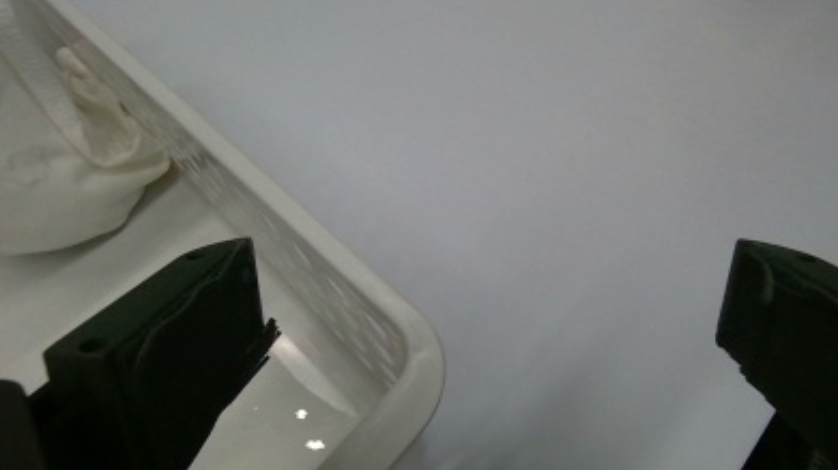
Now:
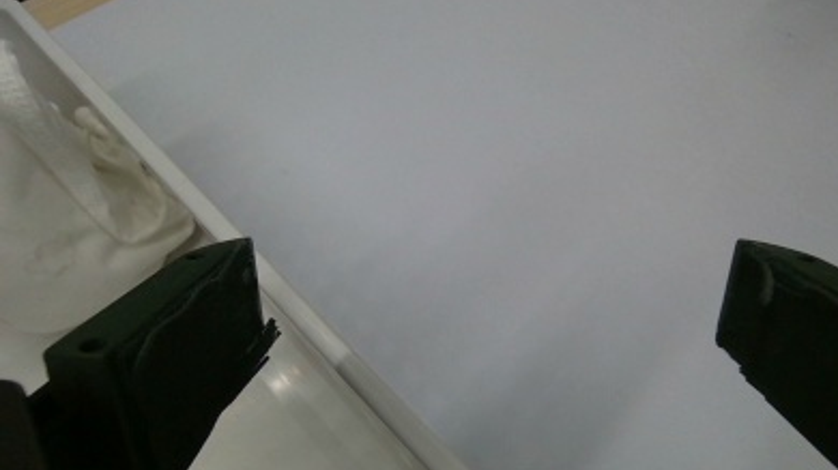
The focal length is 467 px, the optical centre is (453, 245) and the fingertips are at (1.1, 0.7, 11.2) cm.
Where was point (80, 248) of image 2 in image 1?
[53, 165]
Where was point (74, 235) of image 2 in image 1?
[47, 150]
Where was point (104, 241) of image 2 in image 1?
[77, 162]
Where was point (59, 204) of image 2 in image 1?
[32, 120]
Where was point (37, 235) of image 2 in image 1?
[10, 144]
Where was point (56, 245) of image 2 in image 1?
[29, 158]
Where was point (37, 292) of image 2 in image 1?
[8, 203]
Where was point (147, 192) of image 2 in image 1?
[124, 128]
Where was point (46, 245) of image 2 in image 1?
[18, 156]
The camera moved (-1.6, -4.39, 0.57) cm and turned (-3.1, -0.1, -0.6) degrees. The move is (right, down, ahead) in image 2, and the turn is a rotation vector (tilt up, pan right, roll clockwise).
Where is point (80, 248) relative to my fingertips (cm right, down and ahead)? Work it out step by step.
In image 1: (53, 165)
Lens distortion: small
With the camera's turn undone = (53, 165) rotated by (3.1, 0.1, 0.6) degrees = (51, 135)
Disparity in y = 135 − 248 = -113 px
Pixels from centre = 135 − 245 = -110 px
Depth = (focal length × move down − pixels from centre × move ahead) / disparity = (467 × (-4.39) − (-110) × 0.57) / (-113) = (-2050.13 − (-62.7)) / (-113) = -1987.43 / (-113) = 17.6 cm
Right of the camera = (x − centre x) × depth / focal length = (80 − 453) × 17.6 / 467 = -14.1 cm
Down from the camera = (y − centre y) × depth / focal length = (248 − 245) × 17.6 / 467 = 0.1 cm
Offset = (right, down, depth) − fingertips = (-14.1, 0.1, 17.6) − (1.1, 0.7, 11.2) = (-15.2, -0.6, 6.4) cm
If I closed now, would that point be between the fingertips? no
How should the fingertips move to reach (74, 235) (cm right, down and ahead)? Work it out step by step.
In image 1: (47, 150)
Lens distortion: small
With the camera's turn undone = (47, 150) rotated by (3.1, 0.1, 0.6) degrees = (44, 119)
Disparity in y = 119 − 235 = -116 px
Pixels from centre = 119 − 245 = -126 px
Depth = (focal length × move down − pixels from centre × move ahead) / disparity = (467 × (-4.39) − (-126) × 0.57) / (-116) = (-2050.13 − (-71.82)) / (-116) = -1978.31 / (-116) = 17.1 cm
Right of the camera ≈ -14.1 cm
Down from the camera ≈ -0.4 cm
Offset = (right, down, depth) − fingertips = (-14.1, -0.4, 17.1) − (1.1, 0.7, 11.2) = (-15.2, -1.1, 5.9) cm
If I closed now, would that point be between the fingertips? no
